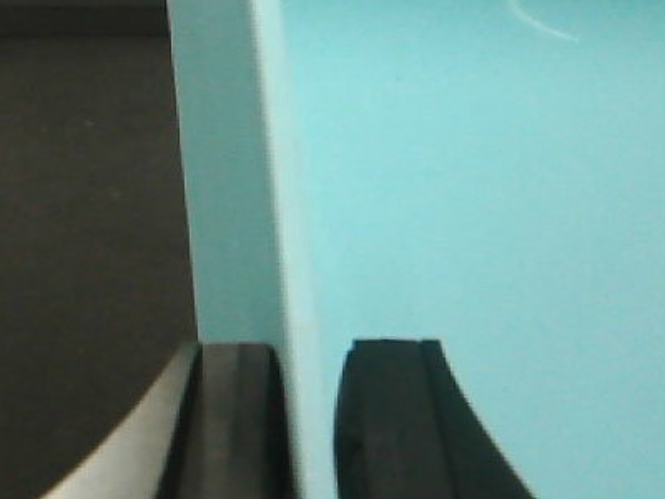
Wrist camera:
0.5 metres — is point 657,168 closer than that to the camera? yes
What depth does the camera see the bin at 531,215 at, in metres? 0.229 metres
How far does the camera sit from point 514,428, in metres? 0.211 metres
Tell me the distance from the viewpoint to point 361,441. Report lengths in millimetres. 88 millimetres
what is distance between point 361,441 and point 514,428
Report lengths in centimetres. 13.2 centimetres
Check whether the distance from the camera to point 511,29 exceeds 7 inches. yes
